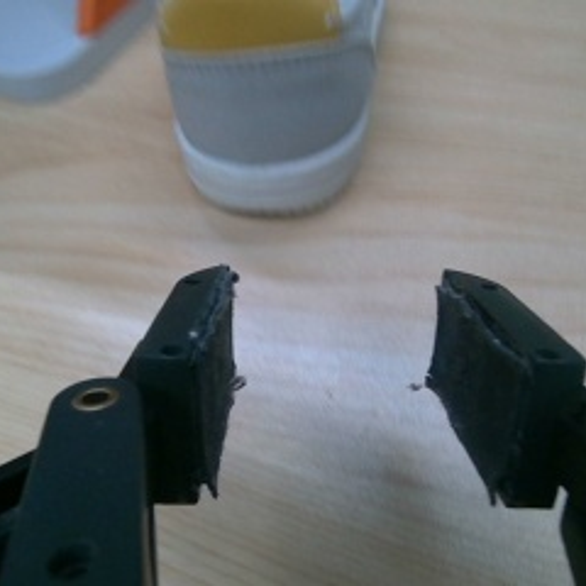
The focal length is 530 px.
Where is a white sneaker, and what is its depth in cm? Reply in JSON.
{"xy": [269, 59], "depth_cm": 12.8}
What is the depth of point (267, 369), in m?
0.141
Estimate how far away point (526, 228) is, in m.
0.161
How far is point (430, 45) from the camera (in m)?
0.213
